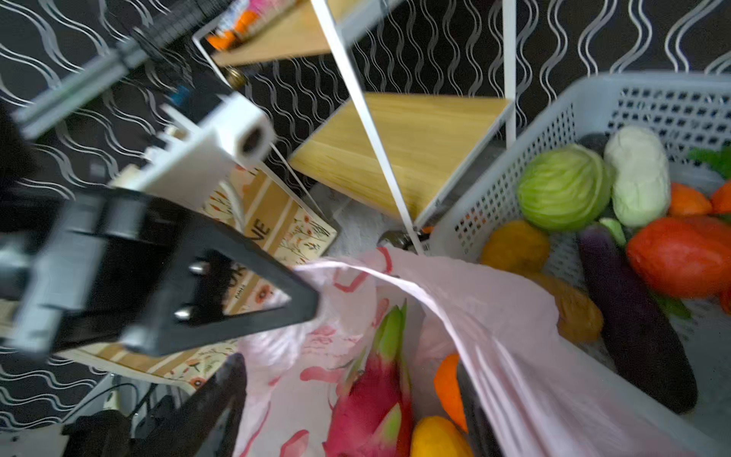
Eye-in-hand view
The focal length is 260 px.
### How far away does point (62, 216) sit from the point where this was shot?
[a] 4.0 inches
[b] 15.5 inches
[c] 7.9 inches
[a]

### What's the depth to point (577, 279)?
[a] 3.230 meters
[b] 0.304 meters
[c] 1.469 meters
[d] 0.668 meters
[b]

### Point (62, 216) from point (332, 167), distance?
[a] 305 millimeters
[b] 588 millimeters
[a]

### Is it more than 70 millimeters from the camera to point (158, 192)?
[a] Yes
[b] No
[a]

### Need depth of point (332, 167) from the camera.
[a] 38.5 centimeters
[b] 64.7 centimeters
[a]

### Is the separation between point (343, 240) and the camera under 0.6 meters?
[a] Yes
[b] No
[a]

